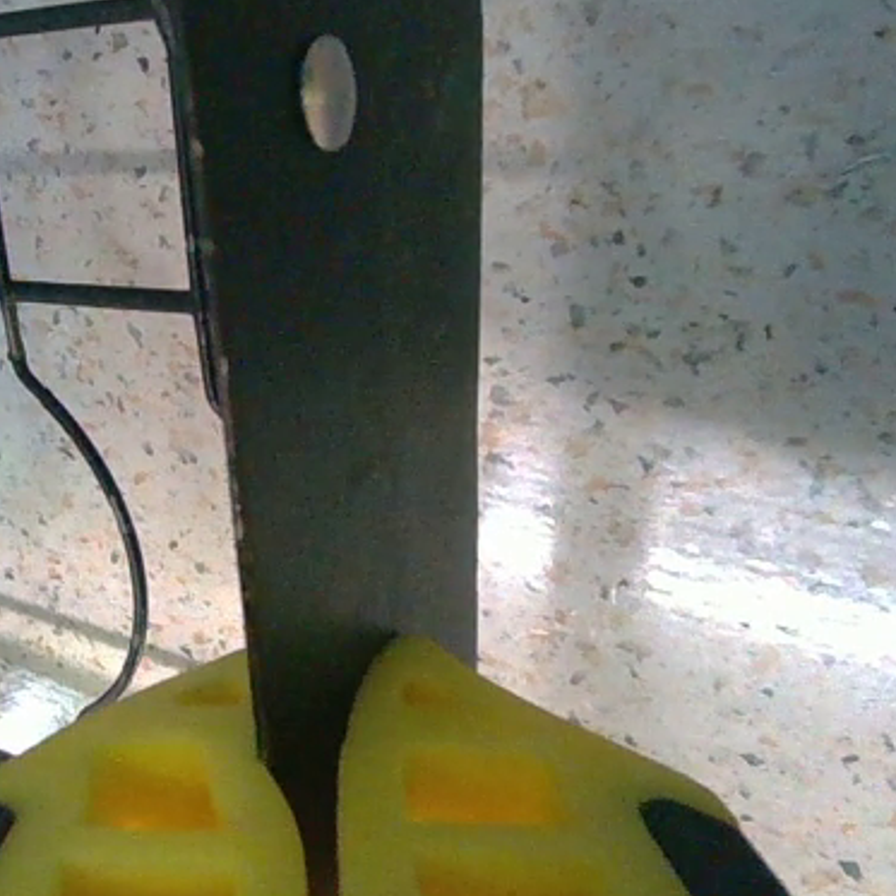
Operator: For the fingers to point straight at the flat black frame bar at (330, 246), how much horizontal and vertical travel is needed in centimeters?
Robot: 0.0 centimeters right; 4.9 centimeters up
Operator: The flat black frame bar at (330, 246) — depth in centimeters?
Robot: 6.8 centimeters
